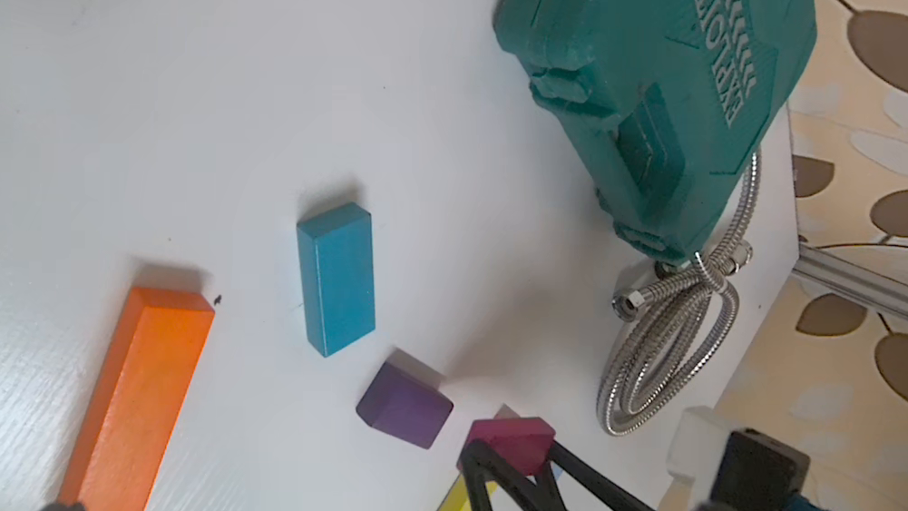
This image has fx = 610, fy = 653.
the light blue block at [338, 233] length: 6 cm
